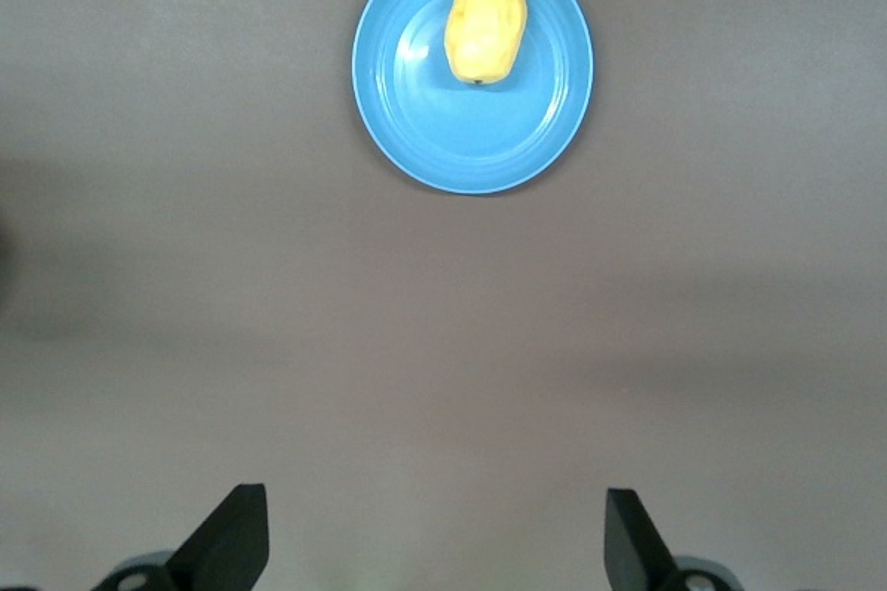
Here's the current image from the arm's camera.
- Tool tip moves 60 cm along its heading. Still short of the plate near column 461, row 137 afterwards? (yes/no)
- no
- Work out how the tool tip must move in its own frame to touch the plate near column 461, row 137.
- left: 0.2 cm; up: 15.5 cm; forward: 36.0 cm
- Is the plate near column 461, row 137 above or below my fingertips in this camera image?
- above
